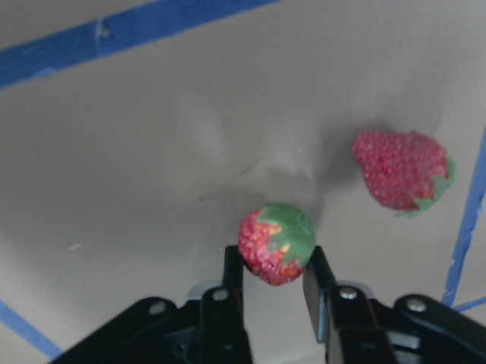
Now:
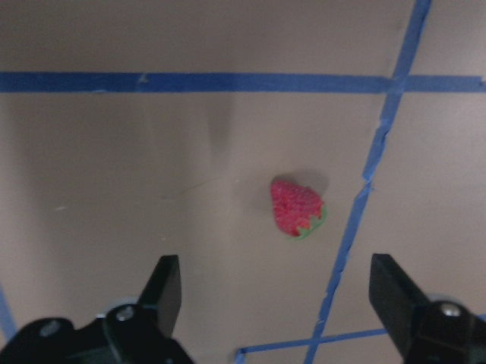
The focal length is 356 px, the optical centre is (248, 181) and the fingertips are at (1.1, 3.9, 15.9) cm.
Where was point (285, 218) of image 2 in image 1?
[391, 188]
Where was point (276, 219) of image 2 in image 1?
[375, 193]
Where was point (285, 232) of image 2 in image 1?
[394, 208]
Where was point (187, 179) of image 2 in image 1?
[227, 166]
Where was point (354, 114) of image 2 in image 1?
out of view
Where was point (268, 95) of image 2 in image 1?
out of view
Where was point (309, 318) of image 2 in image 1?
[433, 292]
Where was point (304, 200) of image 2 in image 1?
[417, 155]
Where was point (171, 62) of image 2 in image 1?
out of view
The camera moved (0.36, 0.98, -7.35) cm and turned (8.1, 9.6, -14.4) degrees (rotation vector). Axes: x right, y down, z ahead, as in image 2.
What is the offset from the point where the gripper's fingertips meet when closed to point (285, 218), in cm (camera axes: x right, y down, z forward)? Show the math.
Match in image 1: (391, 188)
Lens distortion: small
Without the rotation = (391, 188) rotated by (-8.1, -9.6, 14.4) degrees = (316, 264)
Shift in y = 264 − 218 = 46 px
Pixels from centre = 264 − 181 = 83 px
Depth = (focal length × move down − pixels from centre × move ahead) ÷ shift = (356 × 0.98 − 83 × (-7.35)) ÷ 46 = (348.88 − (-610.05)) ÷ 46 = 958.93 ÷ 46 = 20.8 cm
Right of the camera = (x − centre x) × depth ÷ focal length = (285 − 248) × 20.8 ÷ 356 = 2.2 cm
Down from the camera = (y − centre y) × depth ÷ focal length = (218 − 181) × 20.8 ÷ 356 = 2.2 cm
From the fingertips = (right, down, depth) − fingertips = (2.2, 2.2, 20.8) − (1.1, 3.9, 15.9) = (1.1, -1.7, 4.9) cm
Between the fingers? no
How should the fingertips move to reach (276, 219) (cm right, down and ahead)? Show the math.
Match in image 1: (375, 193)
Lens distortion: small
Without the rotation = (375, 193) rotated by (-8.1, -9.6, 14.4) degrees = (300, 265)
Shift in y = 265 − 219 = 46 px
Pixels from centre = 265 − 181 = 84 px
Depth = (focal length × move down − pixels from centre × move ahead) ÷ shift = (356 × 0.98 − 84 × (-7.35)) ÷ 46 = (348.88 − (-617.4)) ÷ 46 = 966.28 ÷ 46 = 21.0 cm
Right of the camera = (x − centre x) × depth ÷ focal length = (276 − 248) × 21.0 ÷ 356 = 1.7 cm
Down from the camera = (y − centre y) × depth ÷ focal length = (219 − 181) × 21.0 ÷ 356 = 2.2 cm
From the fingertips = (right, down, depth) − fingertips = (1.7, 2.2, 21.0) − (1.1, 3.9, 15.9) = (0.6, -1.7, 5.1) cm
Between the fingers? no
